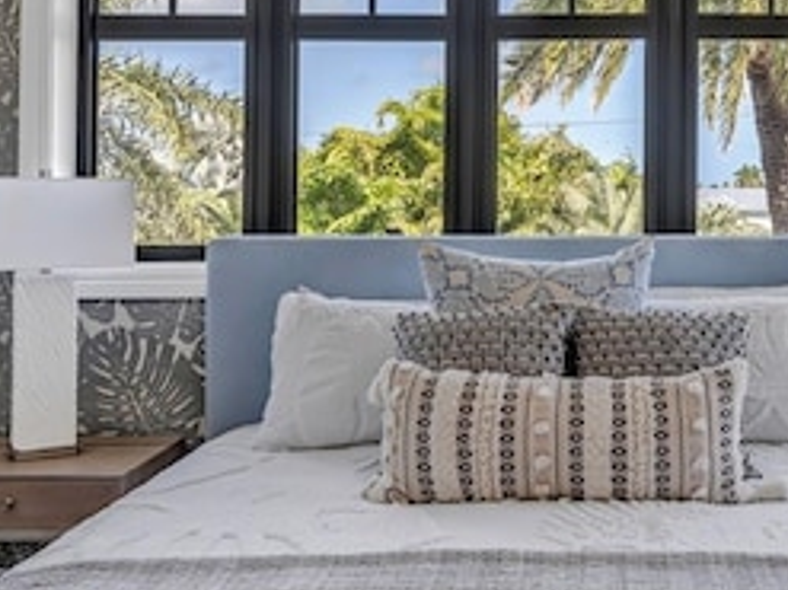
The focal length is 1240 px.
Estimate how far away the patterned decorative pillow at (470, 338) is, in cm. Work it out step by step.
Endpoints: (394, 341), (566, 341)
Physical size ≈ 37.9 cm
Size in the image = 566 - 394 = 172 px
Distance from the camera = focal length × physical size / size in the image = 1240 × 37.9 / 172 = 273.2 cm
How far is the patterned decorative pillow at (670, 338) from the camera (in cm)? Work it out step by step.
Endpoints: (572, 345), (747, 339)
Physical size ≈ 38.9 cm
Size in the image = √((747 - 572)² + (345 - 339)²) = 175 px
Distance from the camera = focal length × physical size / size in the image = 1240 × 38.9 / 175 = 275.6 cm
